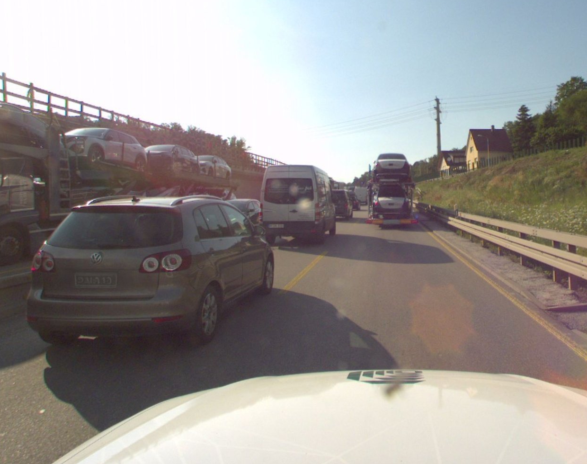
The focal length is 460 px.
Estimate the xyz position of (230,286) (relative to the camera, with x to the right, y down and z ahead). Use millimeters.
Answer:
(-698, 644, 5868)

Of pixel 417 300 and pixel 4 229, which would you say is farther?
pixel 4 229

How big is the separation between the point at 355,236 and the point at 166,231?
1390 centimetres

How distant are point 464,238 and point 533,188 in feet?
74.4

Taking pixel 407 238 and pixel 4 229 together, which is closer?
pixel 4 229

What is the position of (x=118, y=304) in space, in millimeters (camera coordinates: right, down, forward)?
(-1445, 598, 4379)

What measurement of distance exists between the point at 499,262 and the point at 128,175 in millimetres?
12896

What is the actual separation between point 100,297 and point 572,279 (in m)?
6.64

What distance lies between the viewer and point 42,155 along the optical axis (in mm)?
13070

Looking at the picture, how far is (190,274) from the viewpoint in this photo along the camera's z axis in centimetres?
480

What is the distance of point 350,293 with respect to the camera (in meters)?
7.48

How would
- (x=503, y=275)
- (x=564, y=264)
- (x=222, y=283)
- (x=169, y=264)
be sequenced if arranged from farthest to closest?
(x=503, y=275), (x=564, y=264), (x=222, y=283), (x=169, y=264)

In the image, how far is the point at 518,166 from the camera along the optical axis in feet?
148

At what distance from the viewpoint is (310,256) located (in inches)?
491

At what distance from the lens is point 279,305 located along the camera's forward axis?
6.97m

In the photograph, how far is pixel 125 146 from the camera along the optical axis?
1733cm

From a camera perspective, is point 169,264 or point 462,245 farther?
point 462,245

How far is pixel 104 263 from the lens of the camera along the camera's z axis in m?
4.35

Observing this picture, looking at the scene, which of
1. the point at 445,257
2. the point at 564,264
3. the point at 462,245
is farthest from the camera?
the point at 462,245

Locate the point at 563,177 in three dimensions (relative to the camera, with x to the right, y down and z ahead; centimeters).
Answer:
(2096, -402, 3226)

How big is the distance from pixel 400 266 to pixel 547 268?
3.15 meters

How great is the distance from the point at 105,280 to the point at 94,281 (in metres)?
0.19

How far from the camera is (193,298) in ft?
15.9
